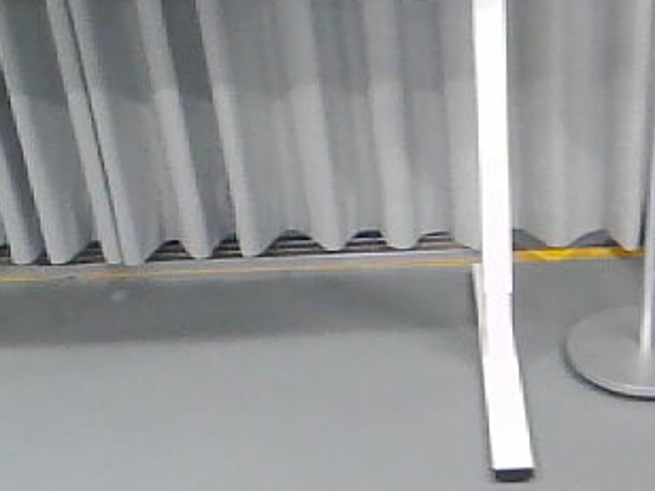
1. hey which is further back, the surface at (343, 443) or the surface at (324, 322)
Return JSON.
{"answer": "surface at (324, 322)"}
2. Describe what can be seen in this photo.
A long grey curtain hangs in folds just above a smooth grey floor, with a thin yellow line running near its lower edge. In front of it stands a white upright with a long foot that has a dark end. At the right edge there is a metal pole on a round, flat base.
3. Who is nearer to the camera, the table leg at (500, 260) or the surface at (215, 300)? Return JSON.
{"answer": "table leg at (500, 260)"}
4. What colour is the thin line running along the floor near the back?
Yellow-orange
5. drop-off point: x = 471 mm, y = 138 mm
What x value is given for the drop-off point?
The x value given for the drop-off point is 471 mm.
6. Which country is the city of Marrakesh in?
Marrakesh is in Morocco.
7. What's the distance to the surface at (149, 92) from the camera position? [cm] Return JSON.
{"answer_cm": 211}
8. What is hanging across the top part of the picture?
A pleated curtain
